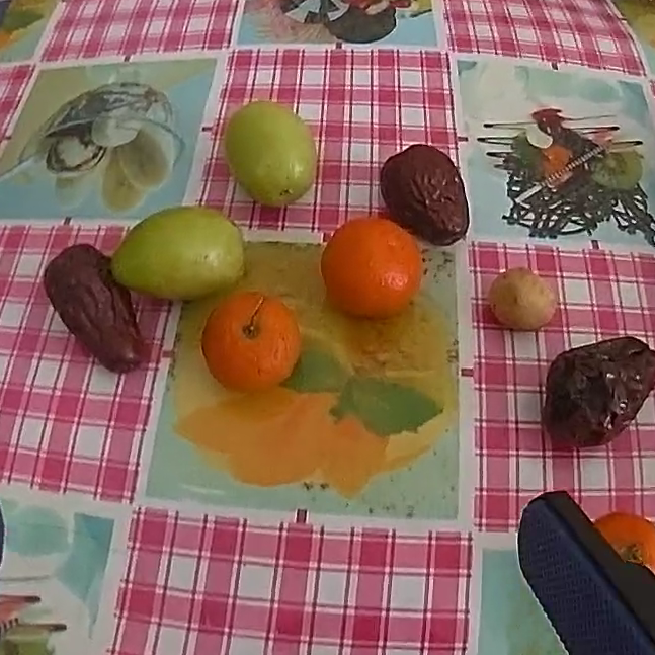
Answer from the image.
Determine the physical width of the tangerine located at (x=372, y=265).
About 38 millimetres.
Not the length, the width: how wide is the wrinkled date located at (x=90, y=302)?
28 millimetres or so.
Okay, and how long is the wrinkled date located at (x=90, y=302)?
It comes to about 54 millimetres.
Need depth of the small tan fruit located at (x=517, y=297) from the camera.
The depth is 219 millimetres.
